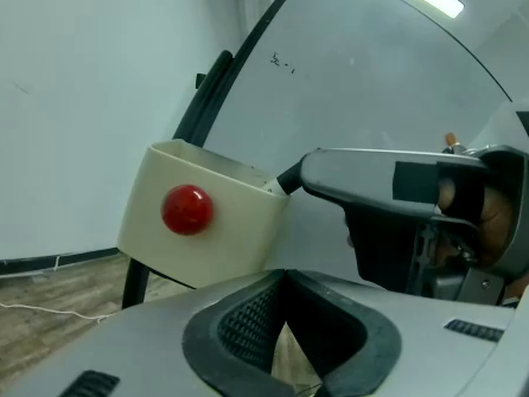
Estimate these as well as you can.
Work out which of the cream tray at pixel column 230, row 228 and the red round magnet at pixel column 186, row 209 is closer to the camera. the red round magnet
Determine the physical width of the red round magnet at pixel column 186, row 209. 3.0 cm
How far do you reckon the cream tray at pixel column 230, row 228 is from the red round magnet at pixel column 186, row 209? 3.1 cm
